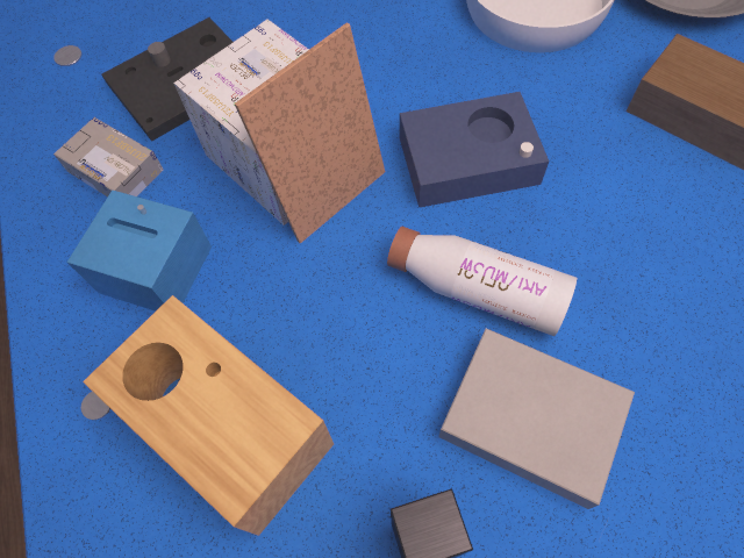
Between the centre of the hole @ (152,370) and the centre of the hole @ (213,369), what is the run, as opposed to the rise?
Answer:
about 3.5 centimeters
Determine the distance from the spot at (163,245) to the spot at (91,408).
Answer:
about 11.9 centimeters
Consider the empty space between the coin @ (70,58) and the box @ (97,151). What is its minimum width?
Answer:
about 9.7 centimeters
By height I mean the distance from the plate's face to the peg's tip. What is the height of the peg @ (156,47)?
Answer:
about 1.5 centimeters
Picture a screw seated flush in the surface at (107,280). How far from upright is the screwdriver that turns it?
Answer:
about 90°
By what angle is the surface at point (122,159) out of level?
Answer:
about 0°
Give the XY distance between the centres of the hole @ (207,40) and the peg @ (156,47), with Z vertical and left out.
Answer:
about 4.5 centimeters
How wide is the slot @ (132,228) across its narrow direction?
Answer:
about 0.7 centimeters
